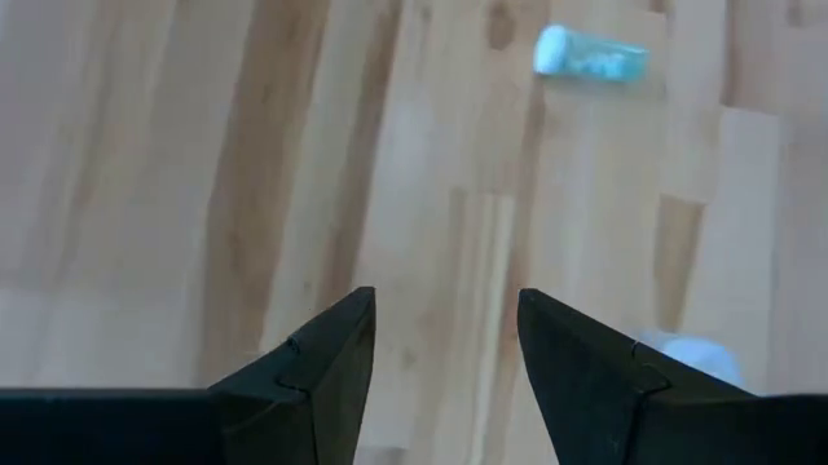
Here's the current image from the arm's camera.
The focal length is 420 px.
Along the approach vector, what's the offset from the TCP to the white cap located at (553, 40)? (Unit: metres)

Roughly 0.176 metres.

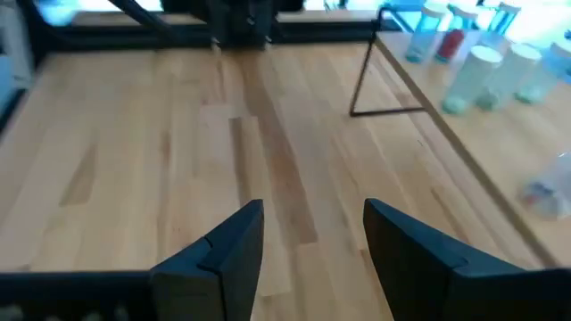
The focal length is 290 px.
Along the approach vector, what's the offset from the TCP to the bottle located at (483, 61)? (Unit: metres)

Roughly 0.171 metres.

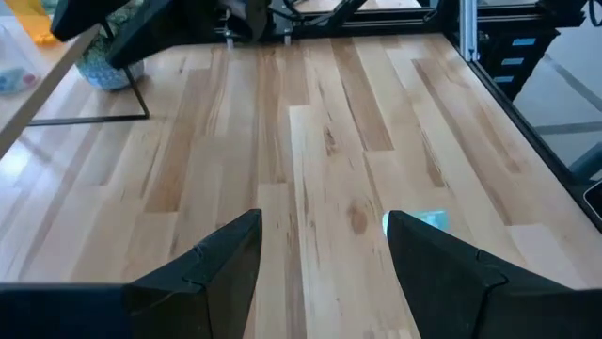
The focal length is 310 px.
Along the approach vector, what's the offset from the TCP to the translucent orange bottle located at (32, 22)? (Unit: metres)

Roughly 0.202 metres.

